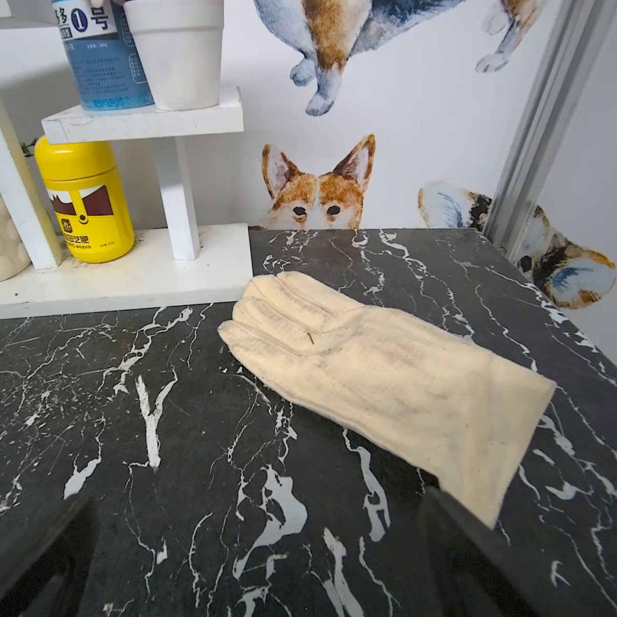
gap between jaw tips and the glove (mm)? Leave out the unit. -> 185
